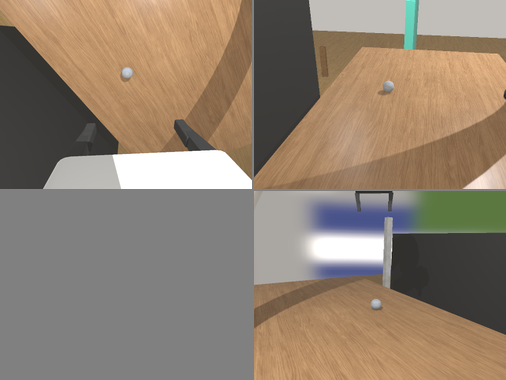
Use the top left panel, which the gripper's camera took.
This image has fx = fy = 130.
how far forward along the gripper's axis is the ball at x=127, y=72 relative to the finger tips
30.1 cm more.
